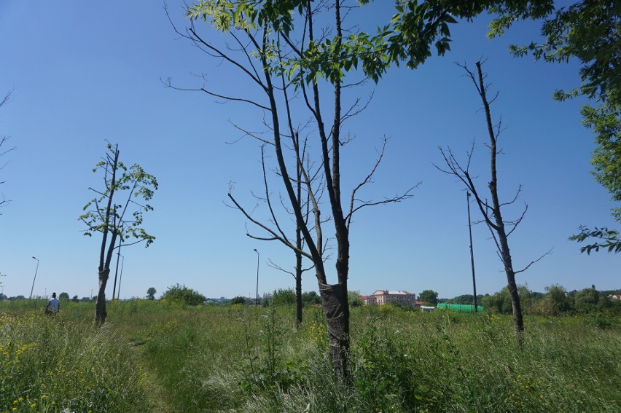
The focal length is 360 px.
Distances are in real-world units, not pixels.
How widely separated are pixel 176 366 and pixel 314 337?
3.52 m

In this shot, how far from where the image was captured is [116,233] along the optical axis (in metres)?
16.9

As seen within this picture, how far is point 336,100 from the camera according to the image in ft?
17.7

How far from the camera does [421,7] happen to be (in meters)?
3.29

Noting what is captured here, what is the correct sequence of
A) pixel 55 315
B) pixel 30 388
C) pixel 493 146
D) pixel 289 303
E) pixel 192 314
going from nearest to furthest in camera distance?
pixel 30 388 < pixel 493 146 < pixel 55 315 < pixel 192 314 < pixel 289 303

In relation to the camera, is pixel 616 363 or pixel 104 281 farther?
pixel 104 281

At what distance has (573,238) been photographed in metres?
5.04

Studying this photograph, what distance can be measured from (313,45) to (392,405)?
3827 millimetres

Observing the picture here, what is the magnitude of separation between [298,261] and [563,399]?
8003 mm

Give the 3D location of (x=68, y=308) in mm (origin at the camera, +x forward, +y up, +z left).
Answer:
(23078, -6626, 15688)

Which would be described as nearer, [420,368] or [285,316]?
[420,368]

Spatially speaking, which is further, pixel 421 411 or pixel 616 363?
pixel 616 363

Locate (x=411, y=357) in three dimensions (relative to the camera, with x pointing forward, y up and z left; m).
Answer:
(4.77, -2.02, -1.35)

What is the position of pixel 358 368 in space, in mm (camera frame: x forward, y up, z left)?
(4352, -1990, -593)

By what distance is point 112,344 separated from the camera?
829 centimetres

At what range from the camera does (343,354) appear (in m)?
4.43

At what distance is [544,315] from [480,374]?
22803 mm

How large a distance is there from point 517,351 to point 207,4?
21.5 ft

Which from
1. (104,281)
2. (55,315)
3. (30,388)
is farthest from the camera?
(104,281)

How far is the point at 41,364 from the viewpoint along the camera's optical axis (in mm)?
5195

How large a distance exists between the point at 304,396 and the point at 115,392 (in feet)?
8.62

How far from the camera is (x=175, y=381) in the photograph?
7.02m

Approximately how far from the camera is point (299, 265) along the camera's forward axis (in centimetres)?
1083
